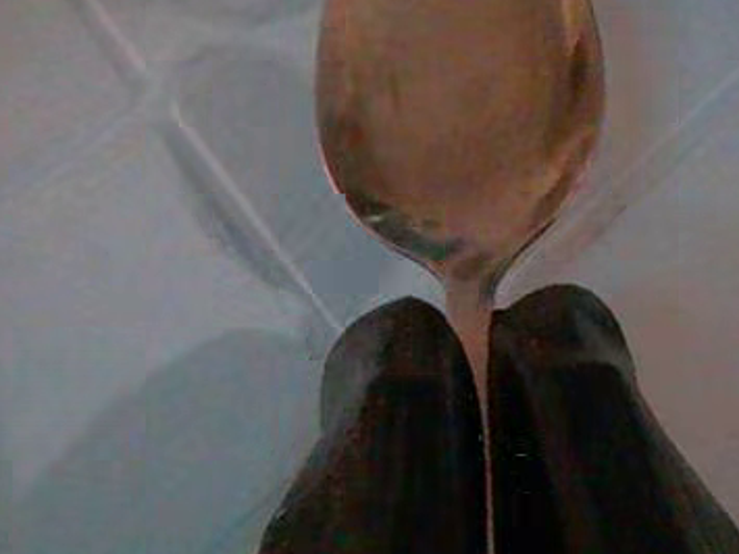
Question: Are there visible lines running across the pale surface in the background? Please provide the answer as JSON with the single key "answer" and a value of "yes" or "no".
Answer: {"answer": "yes"}

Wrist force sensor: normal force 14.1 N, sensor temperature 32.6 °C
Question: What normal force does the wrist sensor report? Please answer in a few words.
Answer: 14.1 N

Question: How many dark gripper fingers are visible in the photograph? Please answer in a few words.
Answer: Two gripper fingers

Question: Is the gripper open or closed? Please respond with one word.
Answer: Closed

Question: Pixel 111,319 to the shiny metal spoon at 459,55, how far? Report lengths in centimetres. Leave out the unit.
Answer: 7.8

